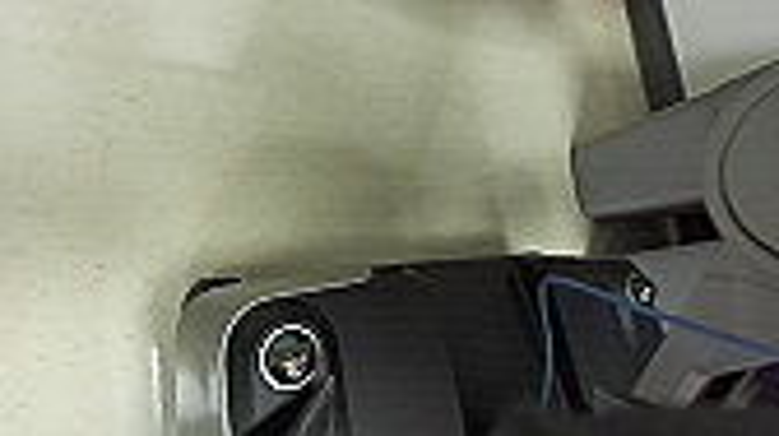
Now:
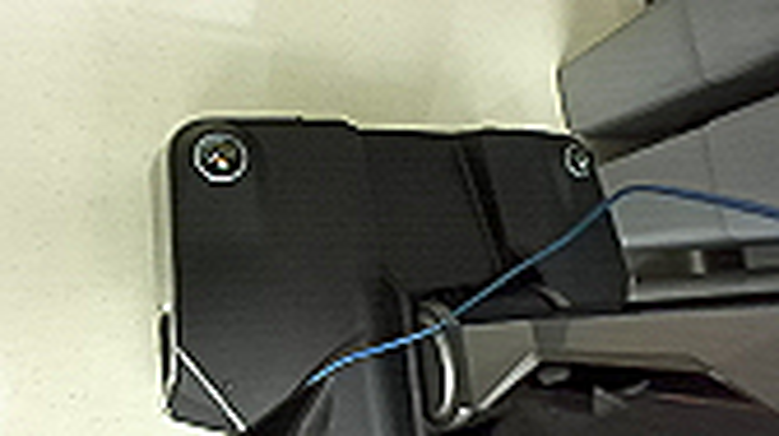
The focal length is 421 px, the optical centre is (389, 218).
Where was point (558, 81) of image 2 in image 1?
[572, 162]
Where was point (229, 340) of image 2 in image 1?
out of view
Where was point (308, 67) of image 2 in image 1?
[331, 162]
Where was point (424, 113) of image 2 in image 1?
[448, 206]
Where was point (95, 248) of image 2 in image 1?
[86, 410]
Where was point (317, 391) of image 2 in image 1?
on the gripper
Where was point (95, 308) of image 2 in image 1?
out of view
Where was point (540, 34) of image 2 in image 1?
[552, 115]
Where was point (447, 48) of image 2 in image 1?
[468, 133]
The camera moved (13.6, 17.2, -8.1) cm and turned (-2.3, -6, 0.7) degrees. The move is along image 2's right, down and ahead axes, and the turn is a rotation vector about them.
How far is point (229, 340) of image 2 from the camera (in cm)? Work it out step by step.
In image 1: out of view, so can't triangulate
Depth by eye: about 42.0 cm
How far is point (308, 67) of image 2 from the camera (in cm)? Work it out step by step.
In image 1: (331, 162)
Lens distortion: small
With the camera's turn undone = (331, 162) rotated by (2.3, 6, -0.7) degrees = (374, 146)
Parallax in y = 146 - 67 = 79 px
Pixels from centre = 146 - 218 = -72 px
Depth = (focal length * move down - pixels from centre * move ahead) / parallax = (421 * 17.2 - (-72) * (-8.1)) / 79 = (7241.2 - 583.2) / 79 = 6658 / 79 = 84.3 cm
